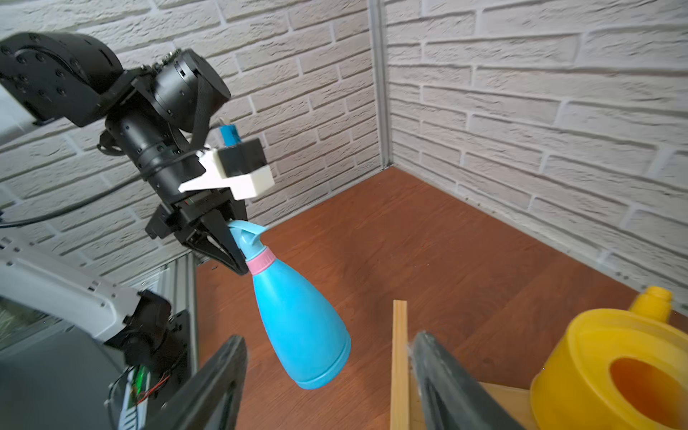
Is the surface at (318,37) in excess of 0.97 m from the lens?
no
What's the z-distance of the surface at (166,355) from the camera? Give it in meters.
0.45 m
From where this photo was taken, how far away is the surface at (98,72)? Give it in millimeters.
213 mm
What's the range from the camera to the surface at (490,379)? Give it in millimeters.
354 mm
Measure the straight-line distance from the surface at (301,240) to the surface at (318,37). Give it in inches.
20 in
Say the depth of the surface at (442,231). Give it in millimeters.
588 mm
